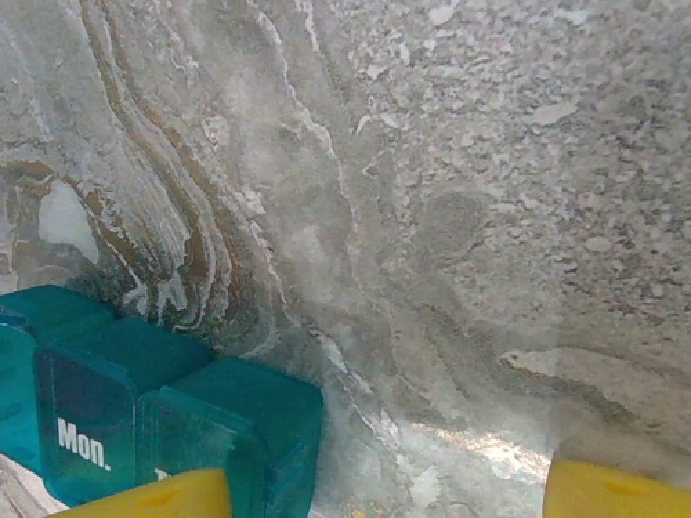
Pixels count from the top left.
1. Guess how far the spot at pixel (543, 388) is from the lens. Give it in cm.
Approximately 8.7 cm.
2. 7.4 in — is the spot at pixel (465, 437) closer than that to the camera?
Yes
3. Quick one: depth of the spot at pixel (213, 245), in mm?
About 115 mm from the camera.
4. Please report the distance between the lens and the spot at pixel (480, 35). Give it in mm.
81 mm, roughly.
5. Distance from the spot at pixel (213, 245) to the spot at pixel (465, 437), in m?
Straight line: 0.064 m.
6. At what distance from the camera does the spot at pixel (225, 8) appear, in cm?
About 10.2 cm from the camera.
